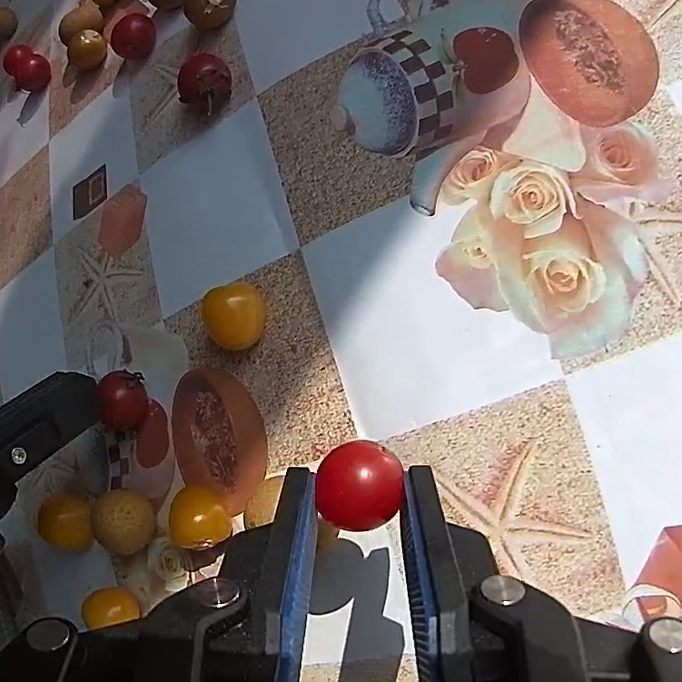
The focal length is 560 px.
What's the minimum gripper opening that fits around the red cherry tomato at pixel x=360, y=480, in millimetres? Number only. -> 18
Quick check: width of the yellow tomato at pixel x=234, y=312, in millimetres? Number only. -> 20
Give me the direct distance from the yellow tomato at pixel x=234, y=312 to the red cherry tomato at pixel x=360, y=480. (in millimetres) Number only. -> 80
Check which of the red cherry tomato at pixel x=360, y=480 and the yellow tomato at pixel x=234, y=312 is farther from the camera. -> yellow tomato
